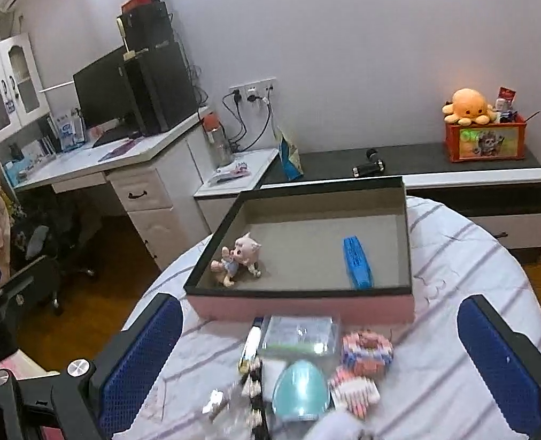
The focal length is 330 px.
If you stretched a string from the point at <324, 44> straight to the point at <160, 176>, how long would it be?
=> About 0.9 m
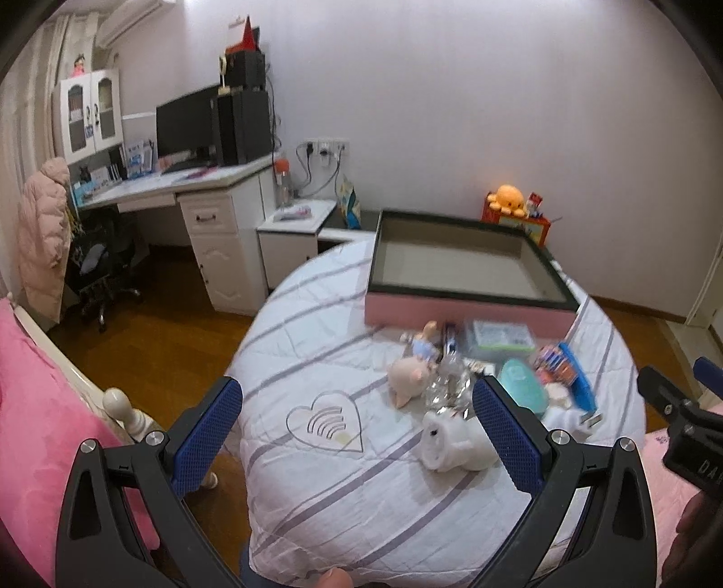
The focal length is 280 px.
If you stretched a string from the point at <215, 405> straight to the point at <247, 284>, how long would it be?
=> About 1.3 m
